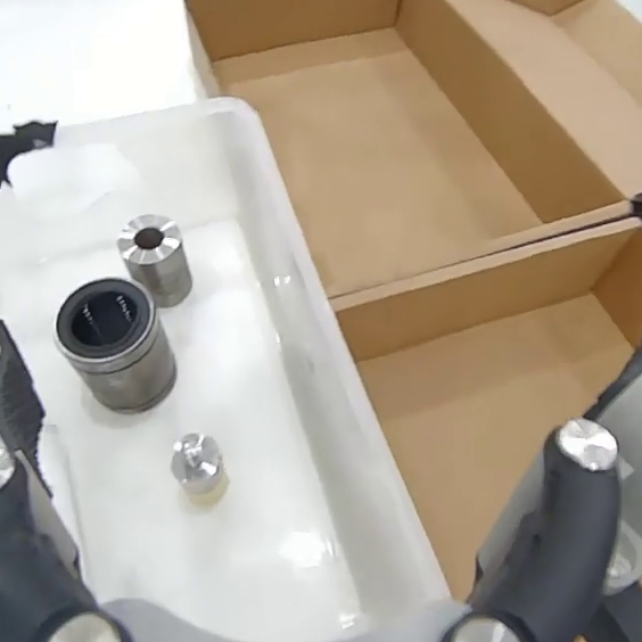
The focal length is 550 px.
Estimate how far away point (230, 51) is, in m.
0.499
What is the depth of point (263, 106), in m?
0.467
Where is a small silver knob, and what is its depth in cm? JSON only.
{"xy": [199, 464], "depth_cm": 27.7}
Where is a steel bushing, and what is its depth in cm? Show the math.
Pixel: (150, 261)
Endpoints: (138, 218), (180, 302)
Apparent size = sqrt((180 - 138)**2 + (302 - 218)**2) = 94 px
True size ~ 6.0 cm
Distance = focal length * true size / apparent size = 550 * 6.0 / 94 = 35.1 cm
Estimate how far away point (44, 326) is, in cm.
34.8
